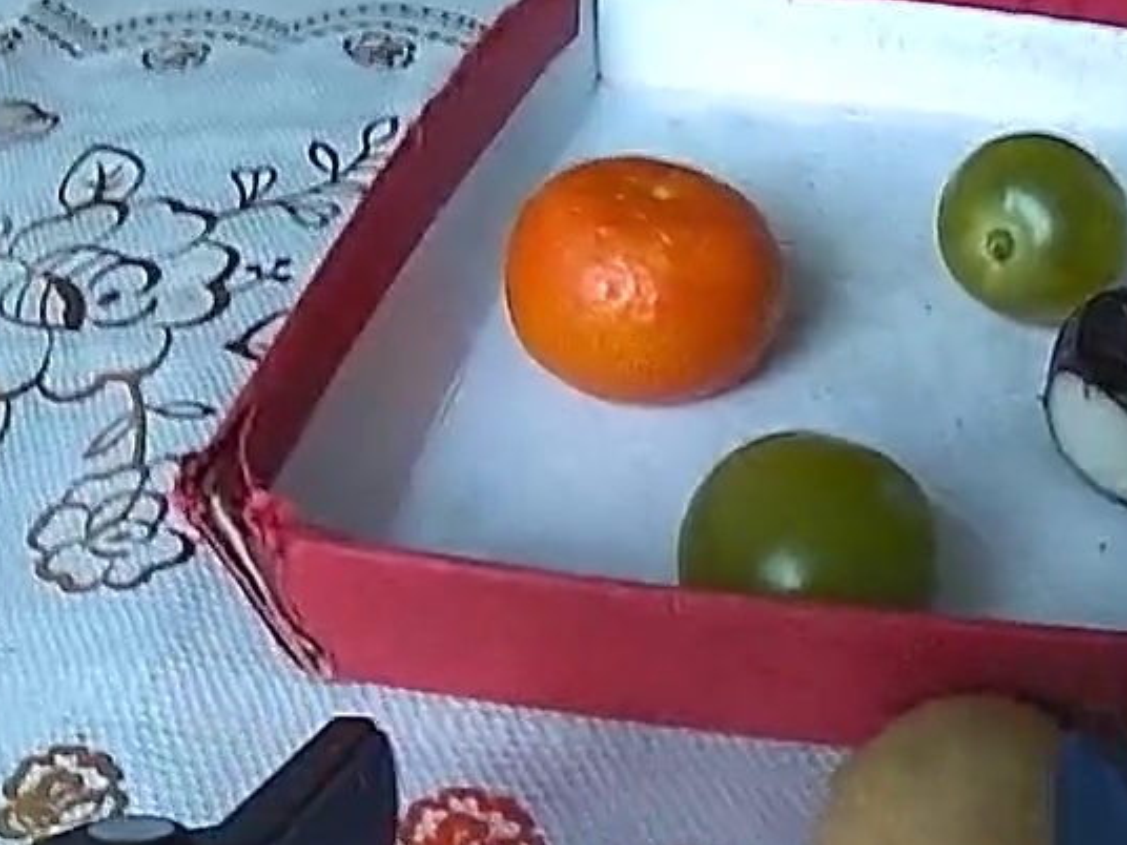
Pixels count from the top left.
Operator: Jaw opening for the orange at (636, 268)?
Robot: 4.3 cm
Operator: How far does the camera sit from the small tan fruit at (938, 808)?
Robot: 16.1 cm
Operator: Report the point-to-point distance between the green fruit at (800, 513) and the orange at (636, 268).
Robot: 5.9 cm
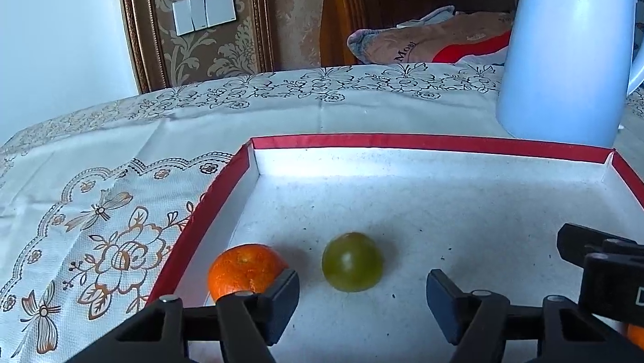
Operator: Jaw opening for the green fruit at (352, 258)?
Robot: 3.1 cm
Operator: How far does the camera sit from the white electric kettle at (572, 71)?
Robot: 26.5 cm
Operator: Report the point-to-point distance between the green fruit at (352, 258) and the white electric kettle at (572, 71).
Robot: 26.7 cm
